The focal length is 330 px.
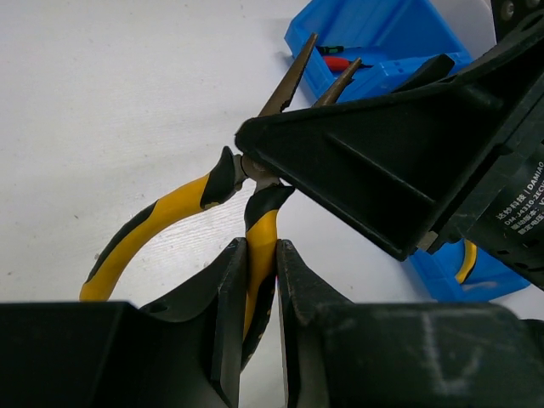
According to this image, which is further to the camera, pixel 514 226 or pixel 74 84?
pixel 74 84

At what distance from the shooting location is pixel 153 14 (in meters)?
0.471

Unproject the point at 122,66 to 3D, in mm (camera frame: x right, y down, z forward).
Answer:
(-193, -181, 420)

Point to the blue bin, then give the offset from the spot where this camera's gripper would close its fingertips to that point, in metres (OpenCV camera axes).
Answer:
[382, 30], offset (0.200, -0.335, 0.439)

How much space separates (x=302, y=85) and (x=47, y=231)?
0.393m

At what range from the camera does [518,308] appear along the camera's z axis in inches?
18.94

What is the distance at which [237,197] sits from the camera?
15.91 inches

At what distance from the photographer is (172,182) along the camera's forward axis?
0.382 m

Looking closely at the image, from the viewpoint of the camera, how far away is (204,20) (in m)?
0.501

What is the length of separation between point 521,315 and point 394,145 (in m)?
0.511

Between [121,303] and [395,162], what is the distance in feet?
0.360

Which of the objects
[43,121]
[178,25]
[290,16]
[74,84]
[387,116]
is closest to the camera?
[387,116]

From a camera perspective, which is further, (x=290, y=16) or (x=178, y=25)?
(x=290, y=16)

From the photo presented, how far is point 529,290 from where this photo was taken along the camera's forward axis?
1.657 ft

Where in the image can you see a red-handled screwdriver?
[340, 62]

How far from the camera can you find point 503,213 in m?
0.141

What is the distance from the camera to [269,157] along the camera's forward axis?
129 millimetres

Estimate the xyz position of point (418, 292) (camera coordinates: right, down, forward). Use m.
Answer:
(0.192, 0.112, 0.440)

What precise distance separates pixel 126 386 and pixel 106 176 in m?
0.367

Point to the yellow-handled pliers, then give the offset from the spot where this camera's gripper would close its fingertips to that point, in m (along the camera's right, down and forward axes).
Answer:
(183, 204), offset (-0.033, -0.018, -0.009)
